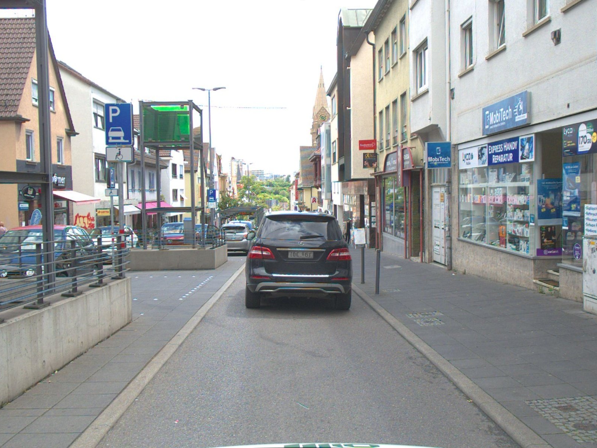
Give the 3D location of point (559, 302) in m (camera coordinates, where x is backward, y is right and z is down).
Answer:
(-9.84, 4.27, 1.22)

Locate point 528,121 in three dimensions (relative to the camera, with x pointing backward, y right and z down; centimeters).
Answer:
(-1152, 441, -188)

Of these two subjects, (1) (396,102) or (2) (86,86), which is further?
(2) (86,86)

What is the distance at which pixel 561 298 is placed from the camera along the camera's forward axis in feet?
33.8

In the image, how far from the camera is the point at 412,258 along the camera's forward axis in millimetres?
21940

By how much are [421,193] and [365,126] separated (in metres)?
13.3

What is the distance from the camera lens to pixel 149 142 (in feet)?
67.7

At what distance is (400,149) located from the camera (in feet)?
73.0

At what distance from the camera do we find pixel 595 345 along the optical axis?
690 cm

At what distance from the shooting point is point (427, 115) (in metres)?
17.6

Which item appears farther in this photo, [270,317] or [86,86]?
[86,86]

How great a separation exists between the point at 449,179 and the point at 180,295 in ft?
27.3

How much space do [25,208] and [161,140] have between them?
11280mm

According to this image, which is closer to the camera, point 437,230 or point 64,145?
point 437,230

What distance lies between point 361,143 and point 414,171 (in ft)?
24.3

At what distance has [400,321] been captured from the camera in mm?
9443

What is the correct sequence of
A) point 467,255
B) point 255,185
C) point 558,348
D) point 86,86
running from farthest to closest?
point 255,185 > point 86,86 > point 467,255 > point 558,348

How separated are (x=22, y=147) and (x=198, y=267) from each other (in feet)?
46.1

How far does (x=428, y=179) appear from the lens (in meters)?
19.6

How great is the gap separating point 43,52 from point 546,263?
9.33 m

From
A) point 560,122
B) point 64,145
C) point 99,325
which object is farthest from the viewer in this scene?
point 64,145

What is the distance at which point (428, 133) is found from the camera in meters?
19.3

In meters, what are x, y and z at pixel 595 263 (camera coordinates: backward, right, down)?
(-8.75, 4.32, 0.54)
